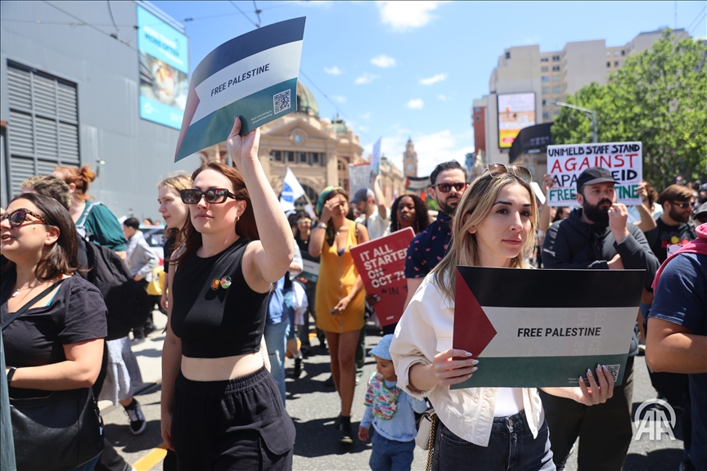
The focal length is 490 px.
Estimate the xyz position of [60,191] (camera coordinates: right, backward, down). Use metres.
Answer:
(-2.14, -3.57, -0.32)

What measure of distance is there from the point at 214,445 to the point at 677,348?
71.3 inches

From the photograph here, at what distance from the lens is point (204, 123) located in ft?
6.57

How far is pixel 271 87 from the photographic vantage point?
5.68 feet

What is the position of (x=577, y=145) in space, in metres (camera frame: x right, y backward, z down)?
(2.87, -6.27, -1.15)

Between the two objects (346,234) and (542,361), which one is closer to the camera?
(542,361)

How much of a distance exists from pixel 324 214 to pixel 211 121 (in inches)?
112

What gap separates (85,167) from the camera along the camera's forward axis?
14.6ft

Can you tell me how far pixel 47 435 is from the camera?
216cm

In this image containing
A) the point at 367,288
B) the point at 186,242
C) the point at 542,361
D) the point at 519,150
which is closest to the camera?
the point at 542,361

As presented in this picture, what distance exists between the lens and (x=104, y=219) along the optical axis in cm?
442

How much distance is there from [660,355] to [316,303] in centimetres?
332

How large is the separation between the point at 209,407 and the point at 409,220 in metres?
3.06

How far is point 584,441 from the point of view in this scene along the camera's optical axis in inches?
113

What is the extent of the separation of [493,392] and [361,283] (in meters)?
2.79

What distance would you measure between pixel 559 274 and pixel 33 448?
2257 millimetres

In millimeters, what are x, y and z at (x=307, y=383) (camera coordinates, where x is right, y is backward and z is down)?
(-562, -5945, 1794)

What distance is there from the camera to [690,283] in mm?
1750

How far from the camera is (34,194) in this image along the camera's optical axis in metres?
2.44

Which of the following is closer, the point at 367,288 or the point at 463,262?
the point at 463,262

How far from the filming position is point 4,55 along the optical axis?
15.0 meters

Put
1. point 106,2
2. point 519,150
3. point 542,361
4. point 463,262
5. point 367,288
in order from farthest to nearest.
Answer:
point 519,150
point 106,2
point 367,288
point 463,262
point 542,361

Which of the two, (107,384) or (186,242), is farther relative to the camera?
(107,384)
